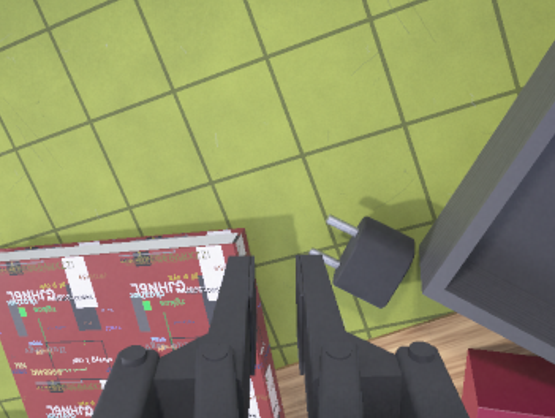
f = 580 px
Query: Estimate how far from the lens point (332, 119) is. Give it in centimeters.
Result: 26.1 centimeters
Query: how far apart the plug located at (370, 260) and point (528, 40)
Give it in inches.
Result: 4.4 inches
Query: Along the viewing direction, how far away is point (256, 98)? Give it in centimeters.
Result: 26.4 centimeters
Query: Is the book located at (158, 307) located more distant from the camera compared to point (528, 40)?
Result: Yes
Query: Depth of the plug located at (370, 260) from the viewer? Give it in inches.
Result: 10.1 inches
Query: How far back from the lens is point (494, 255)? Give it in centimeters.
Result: 26.6 centimeters
